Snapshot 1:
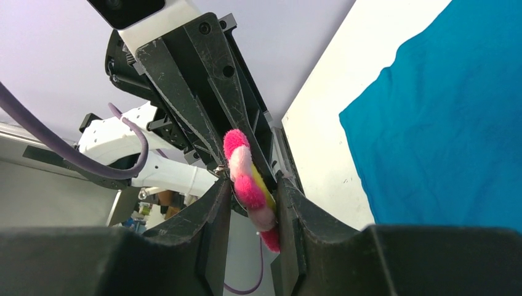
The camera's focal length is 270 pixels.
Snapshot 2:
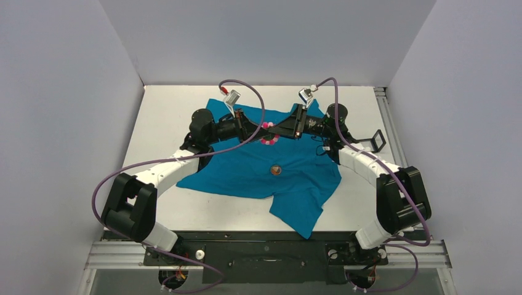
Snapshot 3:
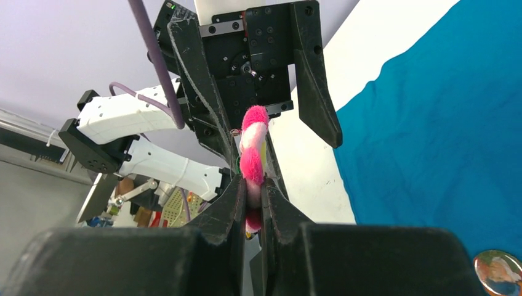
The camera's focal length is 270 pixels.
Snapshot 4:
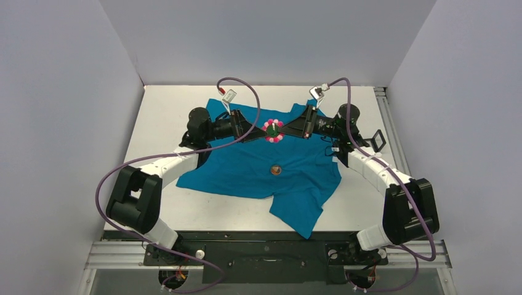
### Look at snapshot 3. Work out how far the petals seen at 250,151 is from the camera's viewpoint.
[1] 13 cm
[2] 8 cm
1

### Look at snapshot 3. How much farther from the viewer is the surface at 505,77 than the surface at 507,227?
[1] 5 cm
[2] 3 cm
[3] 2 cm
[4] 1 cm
1

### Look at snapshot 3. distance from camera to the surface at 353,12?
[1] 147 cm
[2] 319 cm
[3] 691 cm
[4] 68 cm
4

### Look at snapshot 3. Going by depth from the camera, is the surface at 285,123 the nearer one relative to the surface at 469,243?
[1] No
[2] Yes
1

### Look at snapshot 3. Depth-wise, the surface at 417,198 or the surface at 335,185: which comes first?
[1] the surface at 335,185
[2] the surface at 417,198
2

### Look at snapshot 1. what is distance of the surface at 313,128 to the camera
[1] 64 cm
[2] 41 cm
1

